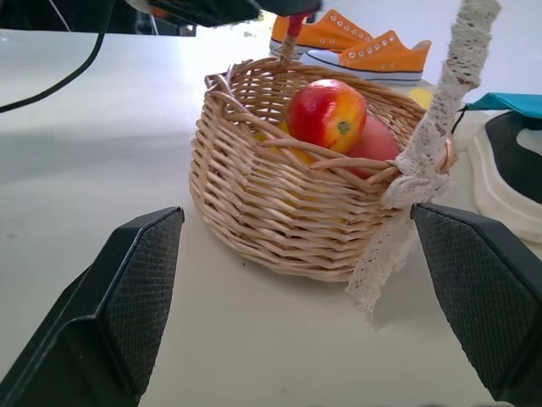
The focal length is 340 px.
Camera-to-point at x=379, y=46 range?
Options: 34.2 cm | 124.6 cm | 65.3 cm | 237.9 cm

65.3 cm

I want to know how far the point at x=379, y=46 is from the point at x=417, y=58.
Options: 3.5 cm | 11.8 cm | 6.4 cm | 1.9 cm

11.8 cm

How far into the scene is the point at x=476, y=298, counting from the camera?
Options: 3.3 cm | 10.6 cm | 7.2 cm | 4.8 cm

7.2 cm

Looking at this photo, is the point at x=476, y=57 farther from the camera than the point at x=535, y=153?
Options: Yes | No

No

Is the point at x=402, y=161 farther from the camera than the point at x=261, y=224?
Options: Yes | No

No

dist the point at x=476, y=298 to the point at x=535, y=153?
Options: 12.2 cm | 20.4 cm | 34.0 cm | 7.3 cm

34.0 cm

